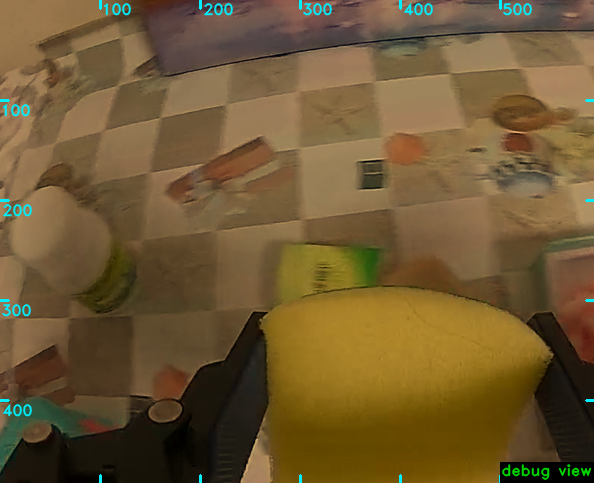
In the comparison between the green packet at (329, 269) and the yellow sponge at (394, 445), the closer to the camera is the yellow sponge.
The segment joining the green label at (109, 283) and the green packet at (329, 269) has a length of 5.9 inches.
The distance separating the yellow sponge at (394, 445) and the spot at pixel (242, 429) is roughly 1.4 inches.
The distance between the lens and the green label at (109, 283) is 11.7 inches.
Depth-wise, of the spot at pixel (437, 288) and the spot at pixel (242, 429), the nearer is the spot at pixel (242, 429).
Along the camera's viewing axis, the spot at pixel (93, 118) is 17.2 inches out.
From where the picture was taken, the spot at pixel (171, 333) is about 12.6 inches away.
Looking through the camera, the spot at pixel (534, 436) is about 9.3 inches away.
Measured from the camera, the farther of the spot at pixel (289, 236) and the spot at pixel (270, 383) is the spot at pixel (289, 236).
